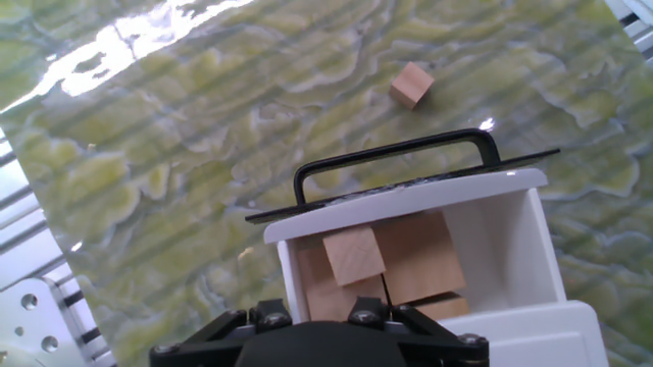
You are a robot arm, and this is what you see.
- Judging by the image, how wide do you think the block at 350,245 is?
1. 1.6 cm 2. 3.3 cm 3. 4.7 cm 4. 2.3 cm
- 2
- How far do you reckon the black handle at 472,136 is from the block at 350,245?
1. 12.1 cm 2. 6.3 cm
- 1
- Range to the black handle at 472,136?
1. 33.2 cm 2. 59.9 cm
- 1
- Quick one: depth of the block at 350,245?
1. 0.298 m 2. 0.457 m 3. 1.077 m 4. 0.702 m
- 1
